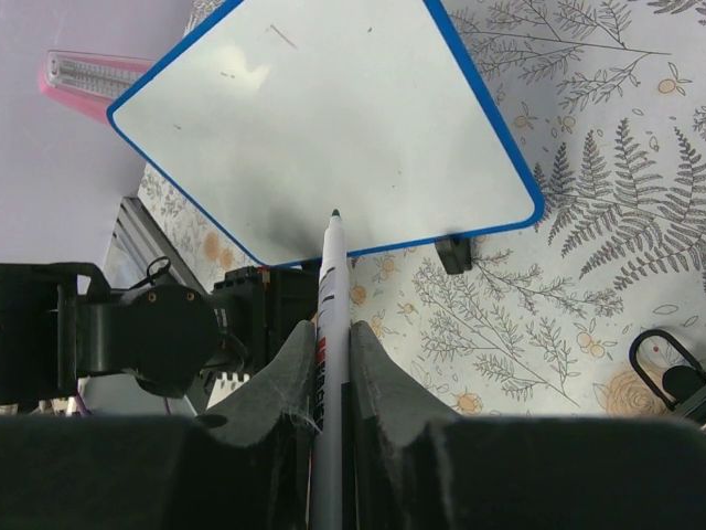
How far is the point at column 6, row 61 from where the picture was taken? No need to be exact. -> The point at column 6, row 61 sits about 63 cm away.
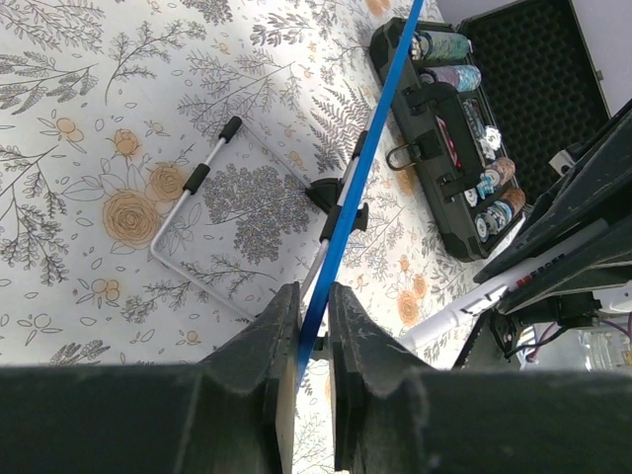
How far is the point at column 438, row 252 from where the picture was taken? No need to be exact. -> The point at column 438, row 252 sits about 58 cm away.
